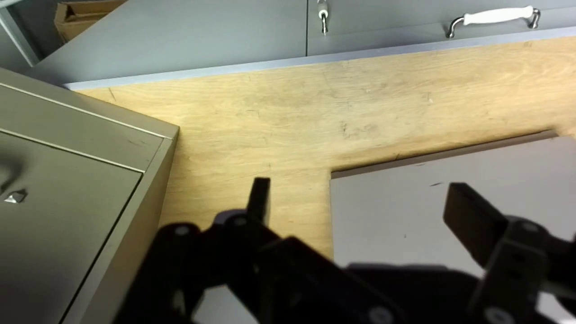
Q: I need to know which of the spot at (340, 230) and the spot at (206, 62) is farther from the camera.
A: The spot at (206, 62).
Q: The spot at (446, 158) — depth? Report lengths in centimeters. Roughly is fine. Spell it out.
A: Forty-nine centimetres.
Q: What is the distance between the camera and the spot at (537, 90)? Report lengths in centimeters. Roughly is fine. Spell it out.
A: Forty-six centimetres.
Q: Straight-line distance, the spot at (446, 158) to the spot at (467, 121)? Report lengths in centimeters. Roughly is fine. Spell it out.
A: Six centimetres.
